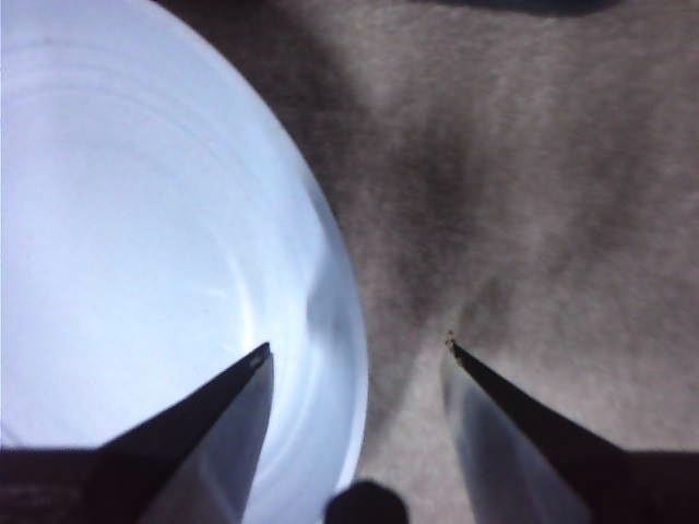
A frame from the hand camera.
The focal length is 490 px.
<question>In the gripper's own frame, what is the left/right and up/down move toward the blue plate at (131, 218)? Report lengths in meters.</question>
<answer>You'd move 0.070 meters to the left and 0.030 meters up.</answer>
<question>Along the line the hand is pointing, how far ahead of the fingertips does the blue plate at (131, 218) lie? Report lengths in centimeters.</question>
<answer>Still 4.1 centimeters.</answer>
